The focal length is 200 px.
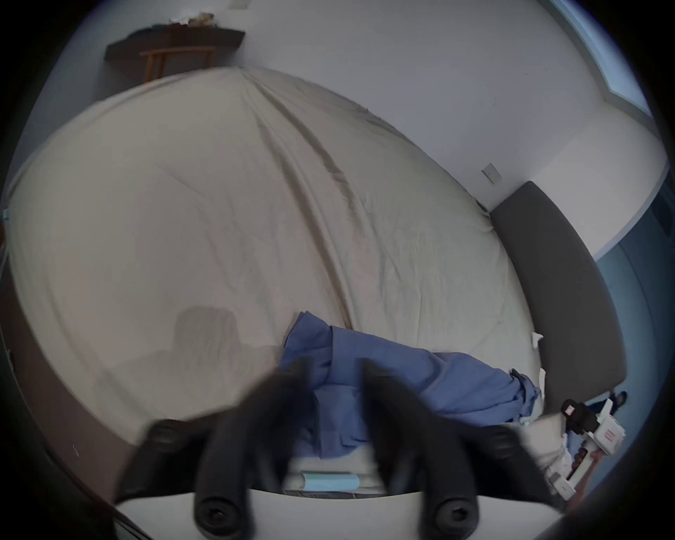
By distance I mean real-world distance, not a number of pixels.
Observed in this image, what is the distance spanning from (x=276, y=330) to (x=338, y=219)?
0.17 m

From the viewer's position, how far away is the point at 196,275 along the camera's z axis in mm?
139

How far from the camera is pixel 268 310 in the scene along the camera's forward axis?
0.16 metres

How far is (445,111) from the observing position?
86.7 centimetres

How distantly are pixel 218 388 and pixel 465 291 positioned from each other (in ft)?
1.41

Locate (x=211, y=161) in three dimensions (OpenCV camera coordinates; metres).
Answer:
(-0.166, -0.145, 0.205)

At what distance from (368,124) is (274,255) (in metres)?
0.87

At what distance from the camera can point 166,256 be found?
0.13 metres

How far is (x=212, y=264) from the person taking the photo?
15.1cm

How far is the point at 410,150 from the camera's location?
0.85 metres

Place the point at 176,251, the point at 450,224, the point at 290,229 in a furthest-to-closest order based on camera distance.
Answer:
1. the point at 450,224
2. the point at 290,229
3. the point at 176,251

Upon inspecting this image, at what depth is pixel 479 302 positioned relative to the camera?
1.244 feet

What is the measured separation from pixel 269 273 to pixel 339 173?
0.25 metres

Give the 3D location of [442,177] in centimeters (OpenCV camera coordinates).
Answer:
(57.3, -51.3, 91.9)

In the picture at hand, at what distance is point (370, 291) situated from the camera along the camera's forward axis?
225 millimetres

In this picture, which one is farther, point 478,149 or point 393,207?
point 478,149

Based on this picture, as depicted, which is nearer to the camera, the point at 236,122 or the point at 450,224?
the point at 236,122

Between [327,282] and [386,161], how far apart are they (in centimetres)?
48.5

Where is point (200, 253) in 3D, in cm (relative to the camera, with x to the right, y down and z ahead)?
(-12.1, -1.5, 14.9)

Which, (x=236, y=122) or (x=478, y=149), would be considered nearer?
(x=236, y=122)

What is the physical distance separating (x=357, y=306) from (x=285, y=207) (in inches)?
5.51

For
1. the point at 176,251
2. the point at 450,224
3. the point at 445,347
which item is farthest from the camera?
the point at 450,224

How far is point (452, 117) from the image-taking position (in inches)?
34.79
